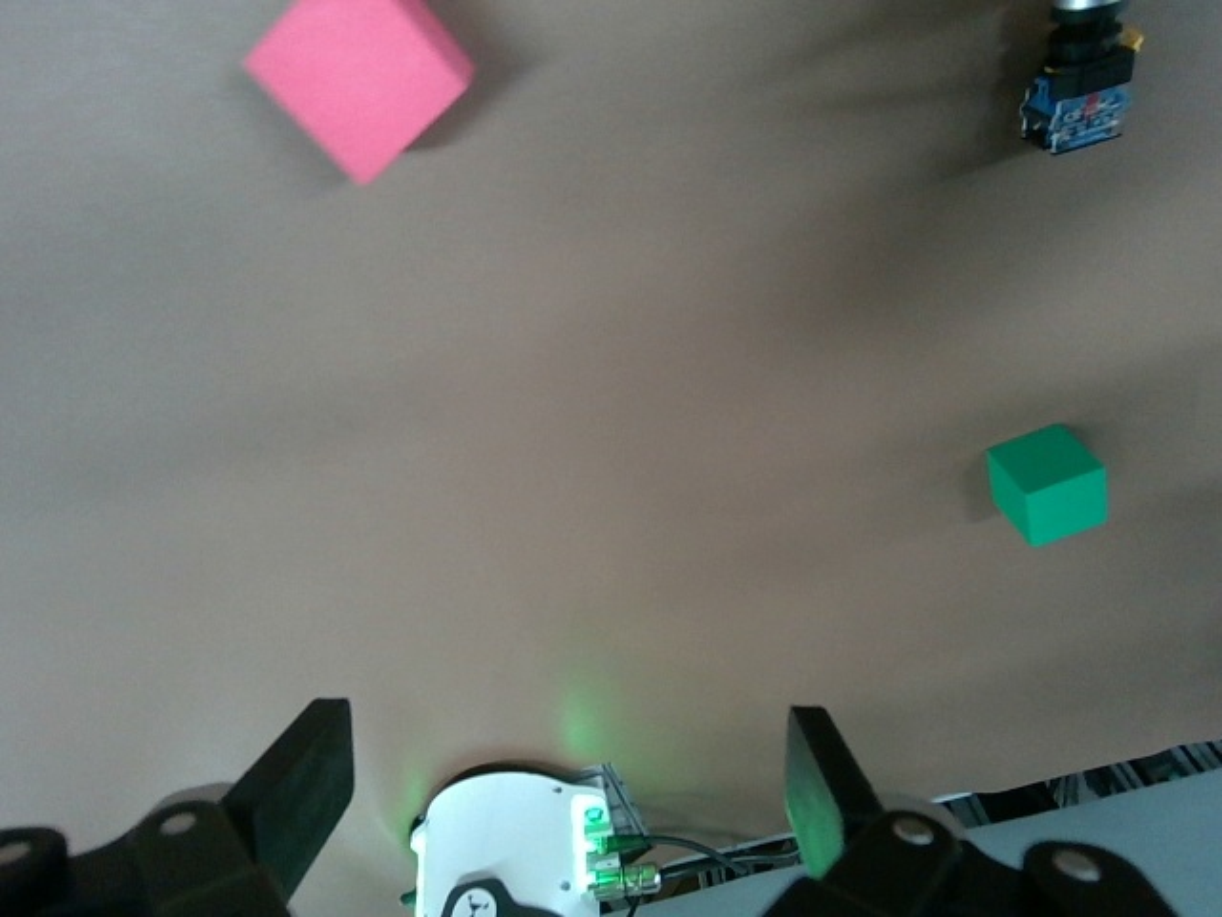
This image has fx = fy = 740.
Prompt: To reach the red cube near (359, 81), which vertical direction in the picture must the green cube near (1049, 484) travel?
Response: Up

Prompt: Is the green cube near (1049, 484) too wide for fingers limited to a 10 centimeters opening?
Response: No

Prompt: To reach the green cube near (1049, 484), which way would the red cube near (359, 81) need to slide across the image, right or left?
Response: Right

Prompt: Does sliding the red cube near (359, 81) across to the green cube near (1049, 484) bring it closer to the camera or take it farther from the camera?
Response: Farther

Prompt: Seen from the wrist camera, is moving the button toward the red cube near (359, 81) a move to the right or to the left?
Response: Left

Prompt: Tell me whether the button needs to go down or up in the image to reach the green cube near (1049, 484).
Response: Down

